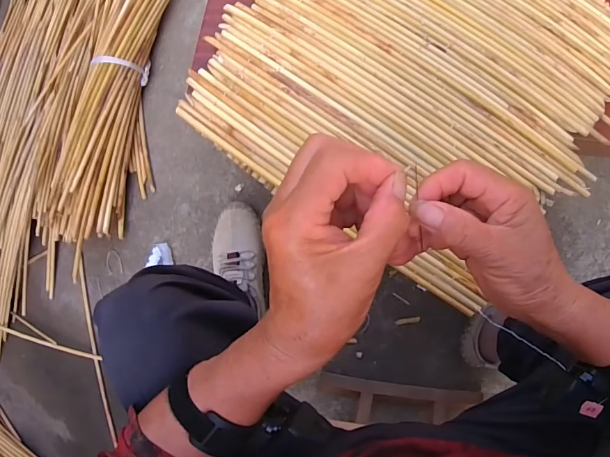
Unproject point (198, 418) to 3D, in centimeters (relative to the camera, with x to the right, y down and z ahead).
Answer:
(-7.0, 12.4, 25.2)

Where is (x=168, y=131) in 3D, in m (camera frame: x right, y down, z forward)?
(-0.260, -0.175, 0.765)

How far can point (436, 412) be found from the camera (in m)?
0.66

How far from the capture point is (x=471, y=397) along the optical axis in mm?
671

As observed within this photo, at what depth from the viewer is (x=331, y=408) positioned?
724mm

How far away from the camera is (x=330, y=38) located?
1.652 feet

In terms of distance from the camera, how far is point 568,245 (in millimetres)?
673

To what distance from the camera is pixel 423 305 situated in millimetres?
706

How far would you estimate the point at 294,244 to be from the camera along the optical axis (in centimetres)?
20.2

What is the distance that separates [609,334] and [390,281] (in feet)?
1.61

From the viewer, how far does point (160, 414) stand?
26.1 centimetres

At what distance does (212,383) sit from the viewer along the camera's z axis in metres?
0.25

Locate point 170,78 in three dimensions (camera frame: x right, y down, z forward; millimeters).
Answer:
(-265, -279, 761)
